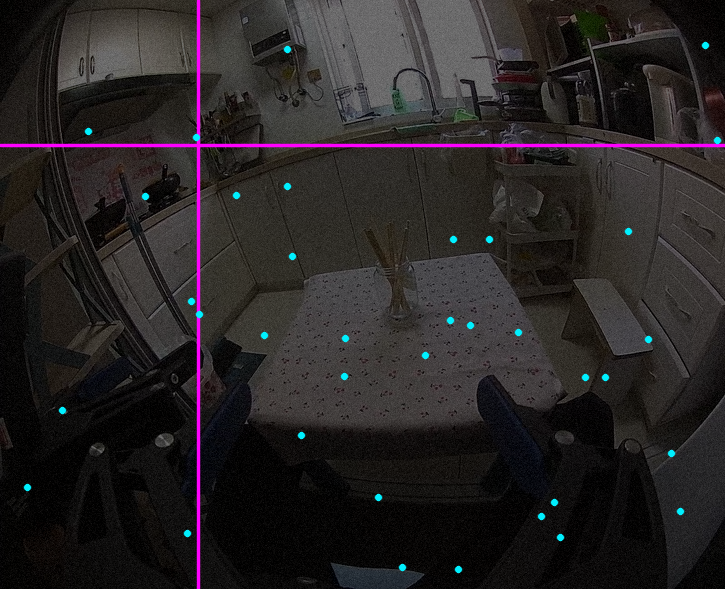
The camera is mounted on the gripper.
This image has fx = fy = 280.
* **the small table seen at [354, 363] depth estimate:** 0.50 meters
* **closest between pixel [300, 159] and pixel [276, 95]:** pixel [300, 159]
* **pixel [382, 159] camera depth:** 1.16 meters
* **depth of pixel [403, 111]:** 1.44 meters
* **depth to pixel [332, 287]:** 0.75 meters
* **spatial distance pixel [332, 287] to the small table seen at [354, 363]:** 0.30 meters
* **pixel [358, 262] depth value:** 1.53 meters
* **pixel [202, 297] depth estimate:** 1.31 meters
